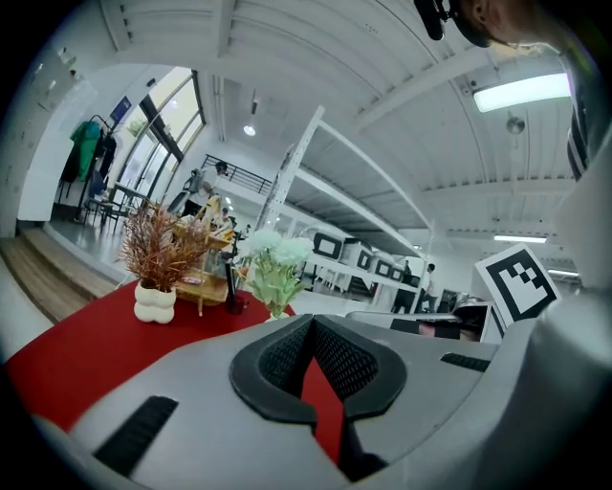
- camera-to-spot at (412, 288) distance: 1.44 meters
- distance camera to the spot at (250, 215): 5.71 meters
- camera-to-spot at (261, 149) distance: 5.55 meters
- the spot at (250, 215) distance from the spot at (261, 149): 3.01 meters
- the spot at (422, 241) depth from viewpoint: 4.58 meters
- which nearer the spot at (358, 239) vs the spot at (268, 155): the spot at (358, 239)
